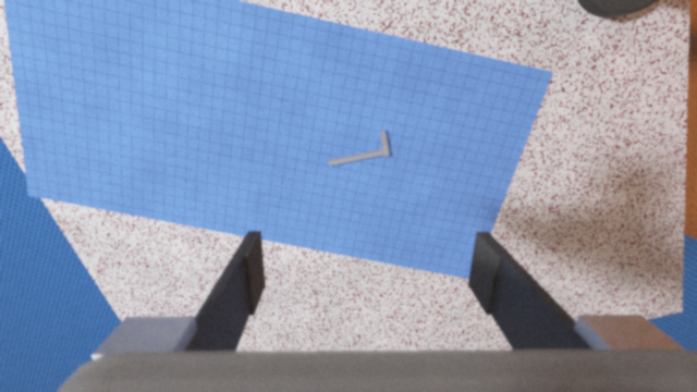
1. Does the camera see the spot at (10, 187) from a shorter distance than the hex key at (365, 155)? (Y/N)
N
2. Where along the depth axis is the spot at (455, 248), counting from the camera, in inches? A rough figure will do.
It's about 16 inches away.
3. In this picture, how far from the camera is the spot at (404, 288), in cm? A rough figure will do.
43 centimetres, roughly.
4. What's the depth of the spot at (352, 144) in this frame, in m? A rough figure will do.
I'd say 0.37 metres.
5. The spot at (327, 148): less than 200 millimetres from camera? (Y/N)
N
